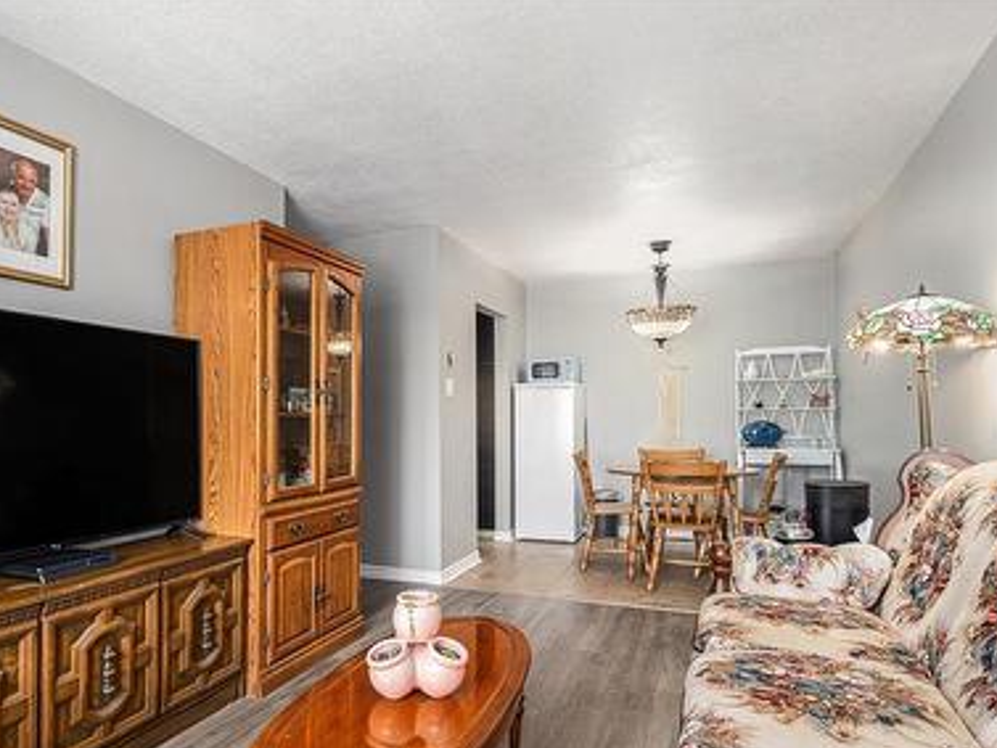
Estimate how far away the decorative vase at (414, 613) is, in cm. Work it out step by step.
Edges: (417, 589), (417, 643)
True size ≈ 15.1 cm
Apparent size = 643 - 589 = 54 px
Focal length ≈ 650 px
Distance = focal length × true size / apparent size = 650 × 15.1 / 54 = 181.8 cm
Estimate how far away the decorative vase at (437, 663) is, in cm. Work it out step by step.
Edges: (440, 636), (440, 698)
True size ≈ 16.3 cm
Apparent size = 698 - 636 = 62 px
Distance = focal length × true size / apparent size = 650 × 16.3 / 62 = 170.9 cm
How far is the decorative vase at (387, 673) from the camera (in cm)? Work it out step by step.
Edges: (390, 638), (390, 699)
True size ≈ 15.9 cm
Apparent size = 699 - 638 = 61 px
Distance = focal length × true size / apparent size = 650 × 15.9 / 61 = 169.4 cm
